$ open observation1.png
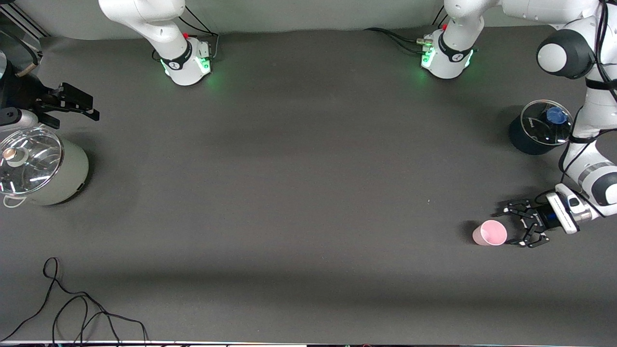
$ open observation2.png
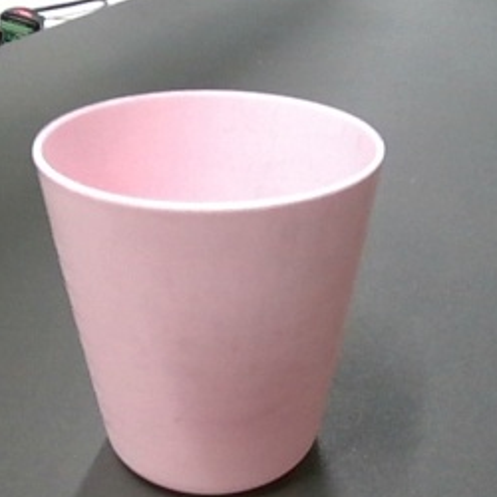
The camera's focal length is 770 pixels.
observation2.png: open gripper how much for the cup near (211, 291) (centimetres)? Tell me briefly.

Looks like 6.4 cm.

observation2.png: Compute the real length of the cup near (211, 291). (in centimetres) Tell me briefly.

9.9 cm, roughly.

